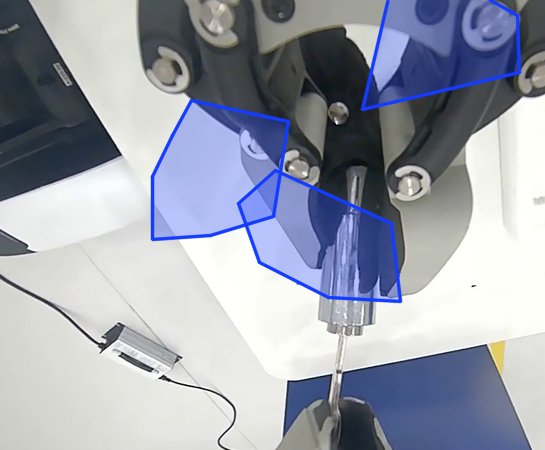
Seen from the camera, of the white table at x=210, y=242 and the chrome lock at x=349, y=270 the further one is the white table.
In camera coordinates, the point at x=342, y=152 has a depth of 10 cm.
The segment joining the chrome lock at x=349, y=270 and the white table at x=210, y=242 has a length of 39 cm.
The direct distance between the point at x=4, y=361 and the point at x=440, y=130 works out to 215 cm.
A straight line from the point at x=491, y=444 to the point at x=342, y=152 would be 61 cm long.
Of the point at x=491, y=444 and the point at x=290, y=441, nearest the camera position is the point at x=290, y=441.
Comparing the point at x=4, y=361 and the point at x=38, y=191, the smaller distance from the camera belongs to the point at x=38, y=191.
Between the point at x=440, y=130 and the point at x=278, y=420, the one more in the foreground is the point at x=440, y=130.
